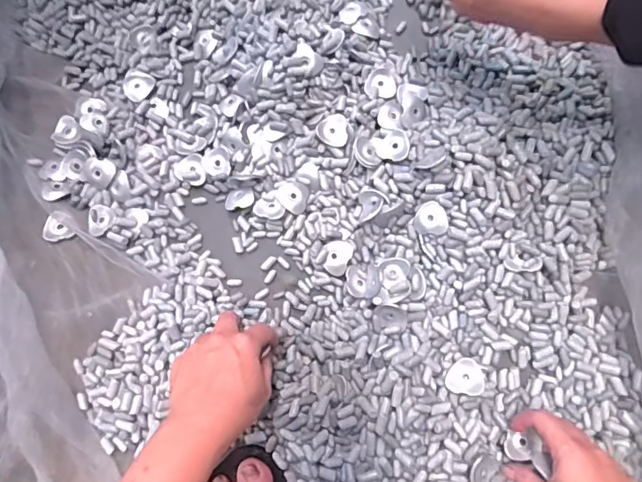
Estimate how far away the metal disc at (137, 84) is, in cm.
59.8
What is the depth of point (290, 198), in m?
0.54
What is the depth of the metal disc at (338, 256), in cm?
52.7
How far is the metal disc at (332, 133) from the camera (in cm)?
54.6
